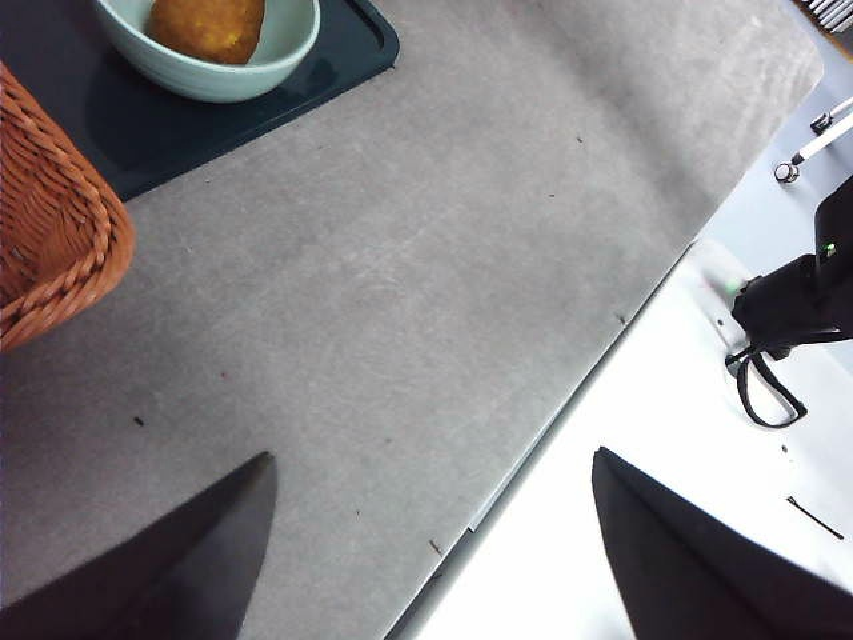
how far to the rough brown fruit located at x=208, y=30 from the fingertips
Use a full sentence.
Right now, the rough brown fruit located at x=208, y=30 is 0.304 meters from the gripper tips.
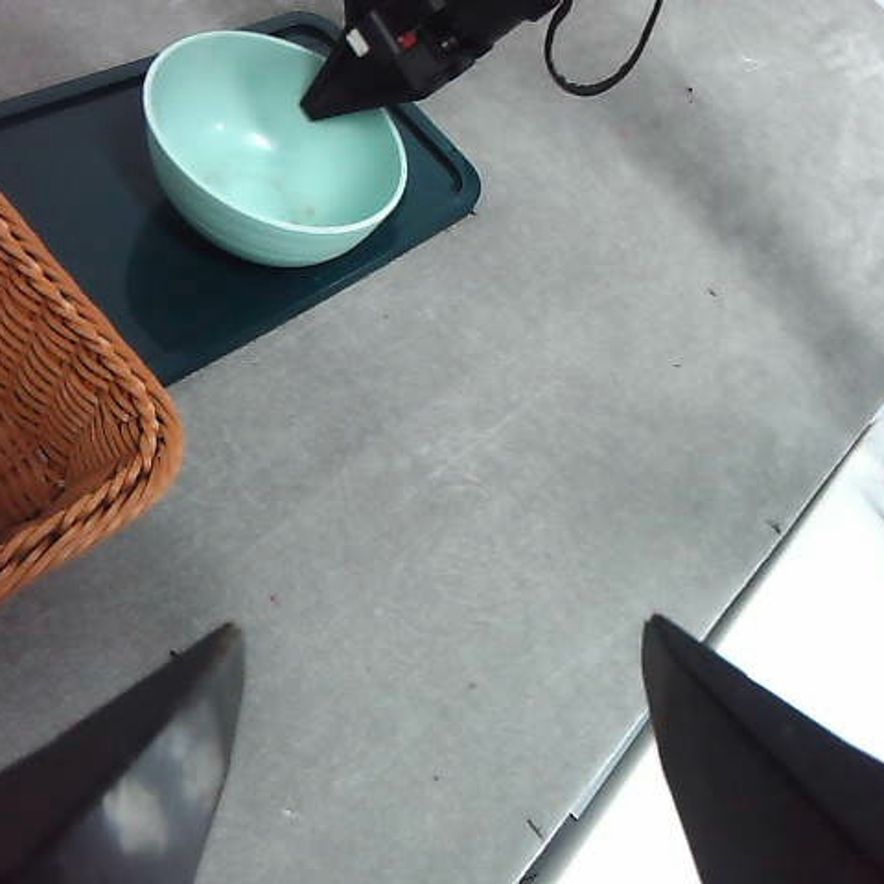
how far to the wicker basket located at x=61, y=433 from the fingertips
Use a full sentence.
Right now, the wicker basket located at x=61, y=433 is 0.248 meters from the gripper tips.
